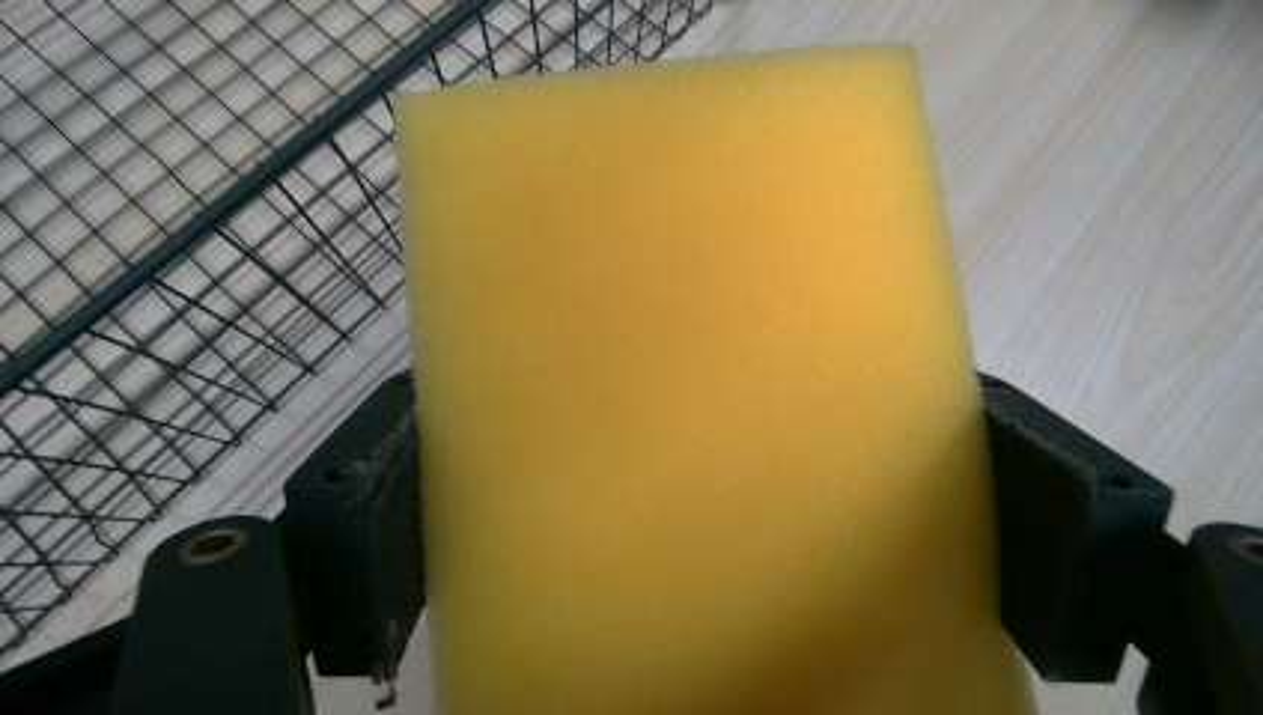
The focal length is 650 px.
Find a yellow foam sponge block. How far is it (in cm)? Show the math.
Pixel: (707, 499)
Endpoints: (421, 417), (971, 378)
Apparent size = sqrt((971 - 421)^2 + (417 - 378)^2) = 551 px
Actual size: about 6.8 cm
Depth = focal length * actual size / apparent size = 650 * 6.8 / 551 = 8.0 cm
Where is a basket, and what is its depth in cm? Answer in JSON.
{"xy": [198, 224], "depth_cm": 10.7}
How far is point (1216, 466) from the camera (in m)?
0.194
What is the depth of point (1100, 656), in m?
0.069
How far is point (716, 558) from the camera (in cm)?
7.5
